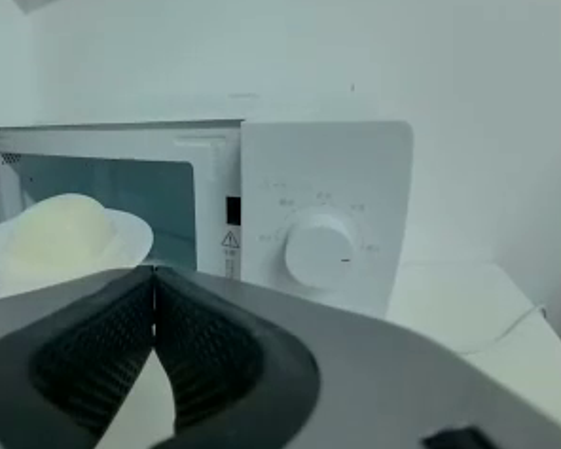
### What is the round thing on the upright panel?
A white control knob

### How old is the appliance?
Can't tell from the photo

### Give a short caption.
Gripper facing an open white microwave

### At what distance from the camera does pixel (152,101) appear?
456 mm

